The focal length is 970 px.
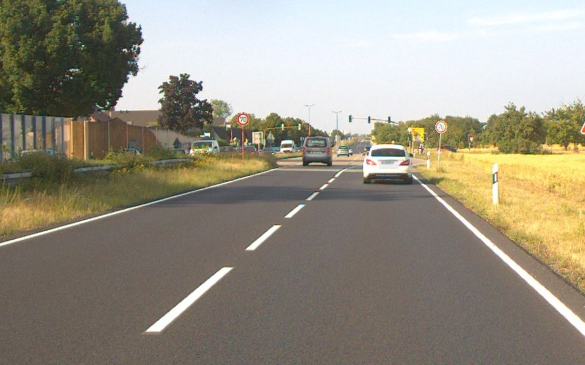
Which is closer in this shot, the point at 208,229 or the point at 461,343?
the point at 461,343

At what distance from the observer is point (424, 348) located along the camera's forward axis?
23.8ft

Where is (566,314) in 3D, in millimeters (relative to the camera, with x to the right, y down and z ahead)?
(2466, 1138, 8625)

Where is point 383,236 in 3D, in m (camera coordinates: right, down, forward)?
(1.50, 0.85, 16.08)

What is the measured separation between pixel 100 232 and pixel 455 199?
1267cm

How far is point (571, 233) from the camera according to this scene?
53.4 feet

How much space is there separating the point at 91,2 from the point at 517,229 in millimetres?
64442

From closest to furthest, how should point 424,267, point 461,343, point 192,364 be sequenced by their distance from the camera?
1. point 192,364
2. point 461,343
3. point 424,267

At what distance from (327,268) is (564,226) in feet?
25.5

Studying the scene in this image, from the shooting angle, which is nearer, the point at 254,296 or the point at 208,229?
the point at 254,296

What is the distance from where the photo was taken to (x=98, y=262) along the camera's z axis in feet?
42.2

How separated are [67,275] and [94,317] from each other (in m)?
2.84

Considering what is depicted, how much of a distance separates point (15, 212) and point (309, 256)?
7598 mm

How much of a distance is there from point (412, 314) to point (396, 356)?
1.80 metres

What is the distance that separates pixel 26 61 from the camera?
71895mm

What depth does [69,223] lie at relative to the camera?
1897cm

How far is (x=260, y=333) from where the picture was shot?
800cm

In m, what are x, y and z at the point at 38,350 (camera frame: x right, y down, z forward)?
(-1.85, 1.17, 7.49)

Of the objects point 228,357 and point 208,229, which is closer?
point 228,357

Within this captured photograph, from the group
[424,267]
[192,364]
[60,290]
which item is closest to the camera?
[192,364]

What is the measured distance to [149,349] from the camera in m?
7.45

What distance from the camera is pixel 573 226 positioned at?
1794 centimetres

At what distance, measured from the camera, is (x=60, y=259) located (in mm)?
13316
